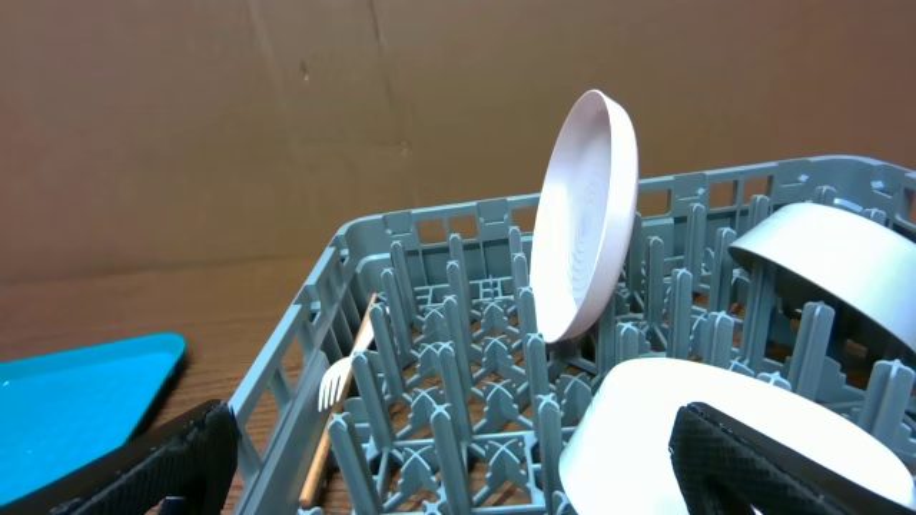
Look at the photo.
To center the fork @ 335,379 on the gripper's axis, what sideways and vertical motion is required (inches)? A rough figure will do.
left: 3 inches, down: 5 inches
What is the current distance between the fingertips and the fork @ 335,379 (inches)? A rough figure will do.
roughly 10 inches
